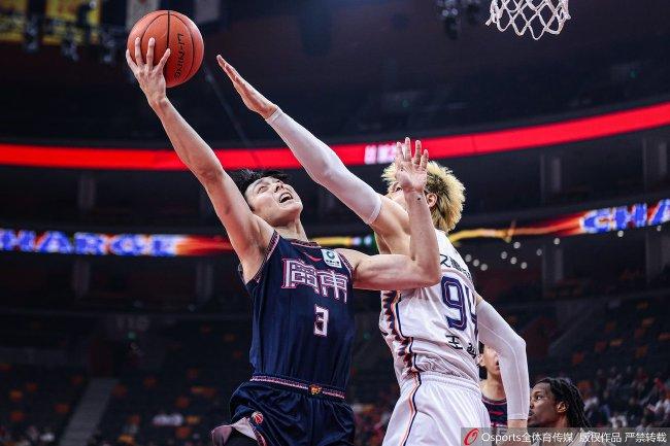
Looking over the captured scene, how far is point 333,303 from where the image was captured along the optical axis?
4012 millimetres

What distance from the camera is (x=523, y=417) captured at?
4707 millimetres

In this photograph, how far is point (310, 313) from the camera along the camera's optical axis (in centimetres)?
391

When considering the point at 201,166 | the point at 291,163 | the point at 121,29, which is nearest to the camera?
the point at 201,166

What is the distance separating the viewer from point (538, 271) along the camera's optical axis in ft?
91.7

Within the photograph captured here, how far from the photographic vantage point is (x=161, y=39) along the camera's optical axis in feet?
14.0

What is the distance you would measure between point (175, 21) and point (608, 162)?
2374 centimetres

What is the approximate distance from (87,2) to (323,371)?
64.5 ft

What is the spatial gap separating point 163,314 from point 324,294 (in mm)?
24665

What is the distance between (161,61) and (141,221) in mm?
25160

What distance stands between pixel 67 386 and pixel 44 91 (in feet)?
33.6

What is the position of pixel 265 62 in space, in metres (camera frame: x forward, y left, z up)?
(30.06, 2.27, 5.25)

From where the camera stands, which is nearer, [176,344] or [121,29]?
[121,29]

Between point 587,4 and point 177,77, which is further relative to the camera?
point 587,4

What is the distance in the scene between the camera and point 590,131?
24.2 metres

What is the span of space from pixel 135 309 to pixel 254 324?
24910 mm

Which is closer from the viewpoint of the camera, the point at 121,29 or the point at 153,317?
the point at 121,29

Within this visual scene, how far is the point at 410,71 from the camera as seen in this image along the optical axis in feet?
96.6

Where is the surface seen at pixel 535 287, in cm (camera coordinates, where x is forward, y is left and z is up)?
(2539, -553, -179)

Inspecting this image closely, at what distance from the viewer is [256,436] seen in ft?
12.0

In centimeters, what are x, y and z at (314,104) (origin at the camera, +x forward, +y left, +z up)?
(3016, 66, 388)

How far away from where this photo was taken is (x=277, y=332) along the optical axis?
3885 mm

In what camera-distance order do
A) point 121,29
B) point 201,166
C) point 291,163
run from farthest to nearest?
point 291,163 > point 121,29 > point 201,166
